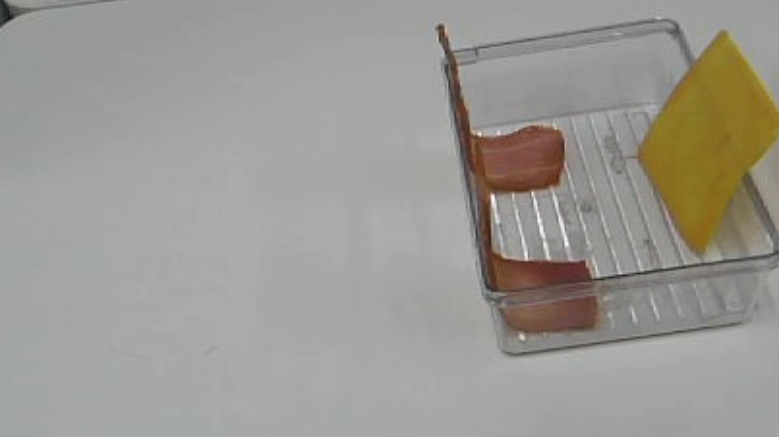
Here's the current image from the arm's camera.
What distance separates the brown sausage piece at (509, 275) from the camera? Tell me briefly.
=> The brown sausage piece at (509, 275) appears at a camera distance of 0.472 m.
